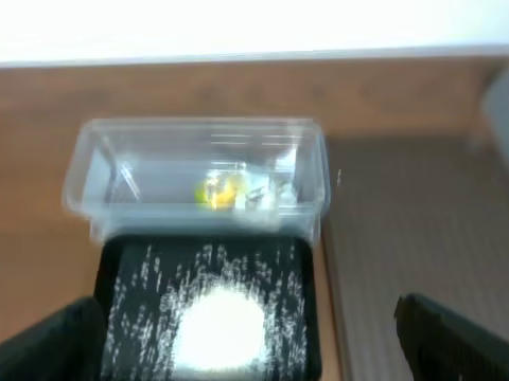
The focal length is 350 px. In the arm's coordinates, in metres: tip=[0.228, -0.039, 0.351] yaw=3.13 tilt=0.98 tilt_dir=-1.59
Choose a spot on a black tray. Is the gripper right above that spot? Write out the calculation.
Black tray: pixel (125, 245)
Going straight down, the gripper lands at: (241, 369)
Error right in the image ≈ -0.165 m
Error up in the image ≈ 0.153 m
Image right, in the arm's axes = (cos(yaw), sin(yaw)) = (cos(3.13), sin(3.13)) = (-1.000, 0.012)
Image up, in the arm's axes = (-sin(yaw), cos(yaw)) = (-0.012, -1.000)
Move = error right × image right + error up × image up = -0.165 × (-1.000, 0.012) + 0.153 × (-0.012, -1.000) = (0.163, -0.155) m
New position = tip + move = (0.228, -0.039) + (0.163, -0.155) = (0.391, -0.194) m
Length of the move = √(0.163² + (-0.155)²) = 0.225 m
Lined up (within 0.02 m)? 0.225 ≥ 0.02, so no
